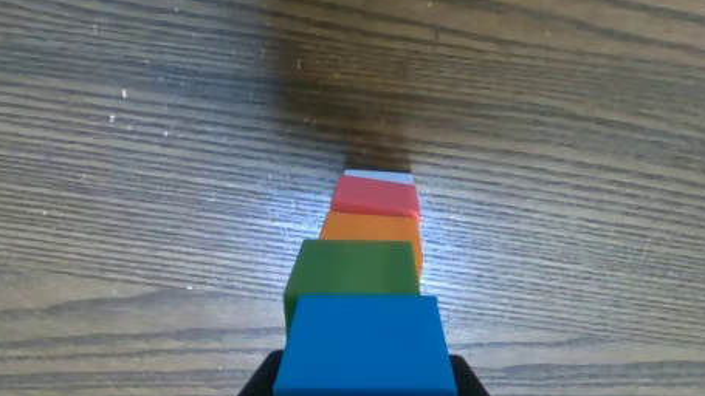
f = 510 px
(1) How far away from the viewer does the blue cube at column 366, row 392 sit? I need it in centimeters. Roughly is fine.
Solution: The camera is 7 centimetres from the blue cube at column 366, row 392.
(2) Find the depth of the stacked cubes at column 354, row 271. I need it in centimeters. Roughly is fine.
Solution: 10 centimetres or so.
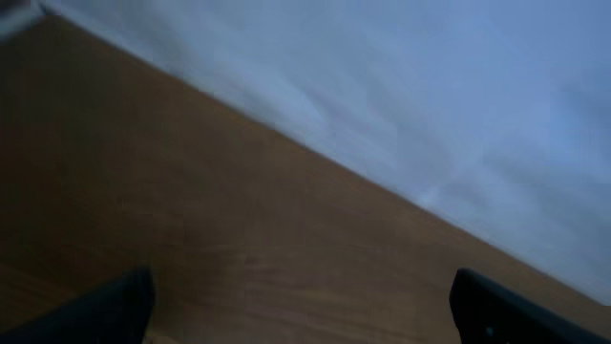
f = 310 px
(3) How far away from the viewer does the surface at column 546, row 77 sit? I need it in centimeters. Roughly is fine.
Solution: The camera is 42 centimetres from the surface at column 546, row 77.
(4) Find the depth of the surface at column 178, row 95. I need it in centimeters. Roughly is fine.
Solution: 56 centimetres or so.
